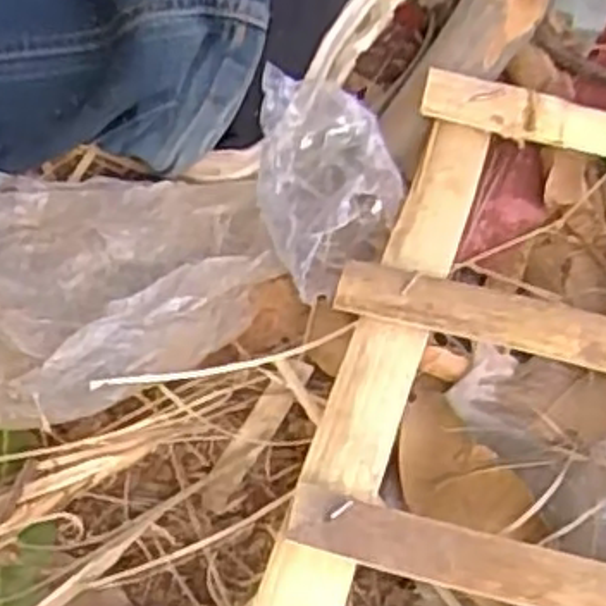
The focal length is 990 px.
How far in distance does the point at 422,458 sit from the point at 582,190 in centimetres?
22.0

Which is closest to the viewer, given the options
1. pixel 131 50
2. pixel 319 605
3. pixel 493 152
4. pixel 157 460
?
pixel 319 605

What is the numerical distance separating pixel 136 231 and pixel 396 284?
158 millimetres

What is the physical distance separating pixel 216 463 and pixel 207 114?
196 mm

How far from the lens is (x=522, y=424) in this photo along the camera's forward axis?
47.7 cm

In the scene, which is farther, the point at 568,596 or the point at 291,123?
the point at 291,123

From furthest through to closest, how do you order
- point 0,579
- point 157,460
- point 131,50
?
point 131,50, point 157,460, point 0,579

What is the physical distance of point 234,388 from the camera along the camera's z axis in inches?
19.40

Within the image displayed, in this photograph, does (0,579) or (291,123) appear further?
(291,123)

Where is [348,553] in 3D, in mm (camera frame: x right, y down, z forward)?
(17, 93, 364)

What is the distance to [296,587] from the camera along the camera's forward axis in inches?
14.08

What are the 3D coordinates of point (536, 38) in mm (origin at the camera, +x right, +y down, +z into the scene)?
(141, -160, 621)

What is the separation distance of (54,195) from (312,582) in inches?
11.00

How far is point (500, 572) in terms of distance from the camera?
0.358m

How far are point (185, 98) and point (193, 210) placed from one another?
5.9 cm

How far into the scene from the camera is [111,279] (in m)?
0.532

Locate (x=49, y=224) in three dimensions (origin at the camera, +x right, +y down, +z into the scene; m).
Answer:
(-0.137, -0.042, 0.532)

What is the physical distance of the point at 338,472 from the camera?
0.392 metres

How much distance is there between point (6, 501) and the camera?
0.450 m

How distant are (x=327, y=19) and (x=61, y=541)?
34.8 centimetres

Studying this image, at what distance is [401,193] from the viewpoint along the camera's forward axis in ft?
1.731

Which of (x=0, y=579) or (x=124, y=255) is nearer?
(x=0, y=579)

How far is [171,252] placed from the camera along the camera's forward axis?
0.545 meters
